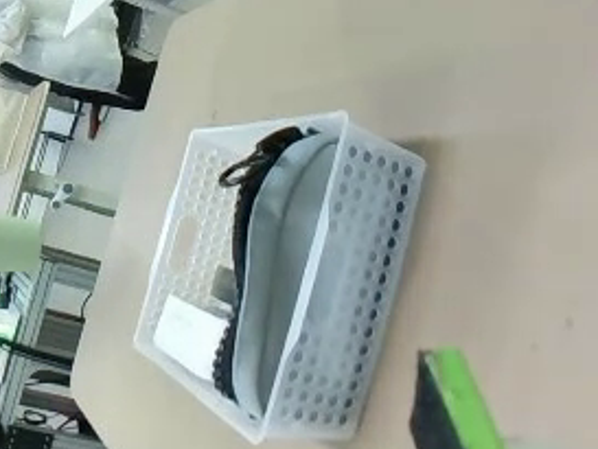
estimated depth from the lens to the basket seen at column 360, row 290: 52.6 cm.
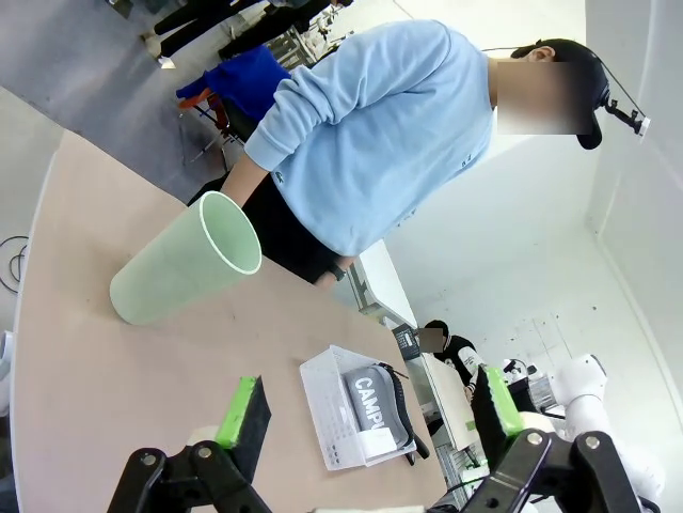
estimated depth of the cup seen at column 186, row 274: 32.5 cm.
